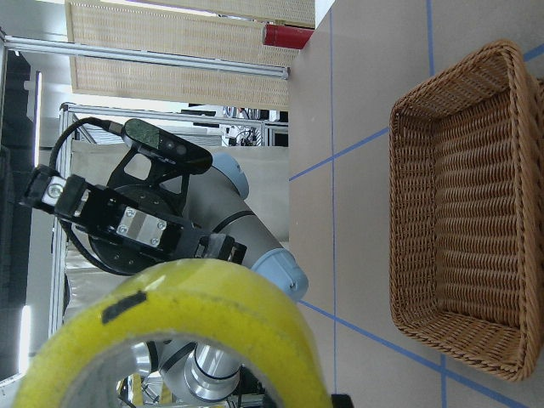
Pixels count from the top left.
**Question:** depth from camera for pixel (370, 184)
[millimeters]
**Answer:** 813 millimeters

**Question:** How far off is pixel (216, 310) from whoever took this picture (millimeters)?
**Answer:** 123 millimeters

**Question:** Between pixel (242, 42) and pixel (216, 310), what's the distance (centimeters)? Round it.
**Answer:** 184 centimeters

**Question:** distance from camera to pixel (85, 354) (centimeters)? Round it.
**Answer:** 12 centimeters

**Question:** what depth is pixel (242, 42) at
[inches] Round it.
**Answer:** 71 inches

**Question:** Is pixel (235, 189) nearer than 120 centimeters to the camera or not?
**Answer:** yes

